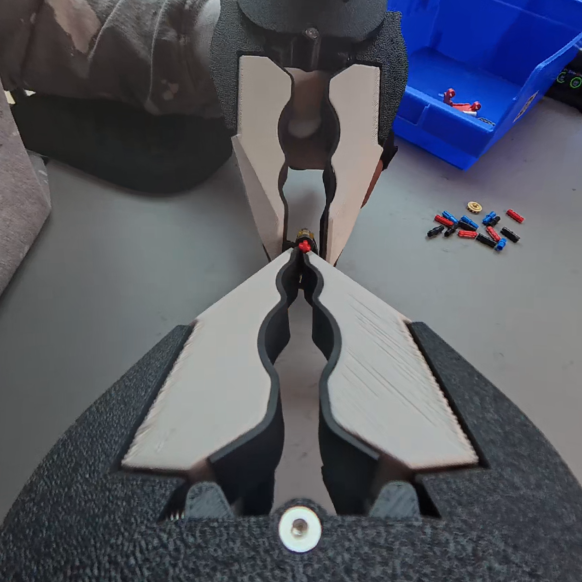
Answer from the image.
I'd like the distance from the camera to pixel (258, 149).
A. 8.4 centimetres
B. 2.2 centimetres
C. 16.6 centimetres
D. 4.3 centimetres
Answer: C.
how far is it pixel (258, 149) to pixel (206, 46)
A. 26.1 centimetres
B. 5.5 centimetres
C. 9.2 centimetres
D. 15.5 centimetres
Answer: D.
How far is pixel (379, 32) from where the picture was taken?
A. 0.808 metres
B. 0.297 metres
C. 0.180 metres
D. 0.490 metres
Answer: C.
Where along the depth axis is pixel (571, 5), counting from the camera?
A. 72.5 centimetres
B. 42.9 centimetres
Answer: B.
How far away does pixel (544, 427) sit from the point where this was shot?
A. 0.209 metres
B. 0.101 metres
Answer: A.
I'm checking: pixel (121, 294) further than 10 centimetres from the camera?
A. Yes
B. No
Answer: A.
